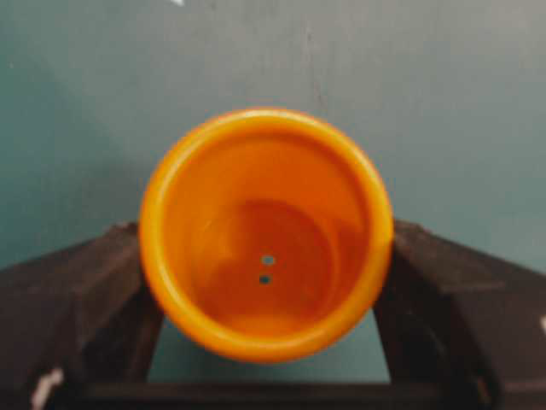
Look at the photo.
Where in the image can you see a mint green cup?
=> I don't see a mint green cup.
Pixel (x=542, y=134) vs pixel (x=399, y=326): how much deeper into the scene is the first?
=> 4.0 in, approximately.
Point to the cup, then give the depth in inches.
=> (x=266, y=231), 5.7 in
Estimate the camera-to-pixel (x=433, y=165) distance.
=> Looks like 7.8 in.
